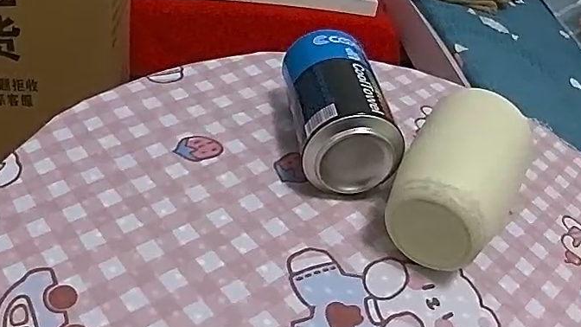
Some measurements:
Tell me how wide the blue can is.
Answer:
Approximately 5.9 centimetres
Estimate the camera's range to the blue can.
Answer:
Approximately 30.0 centimetres
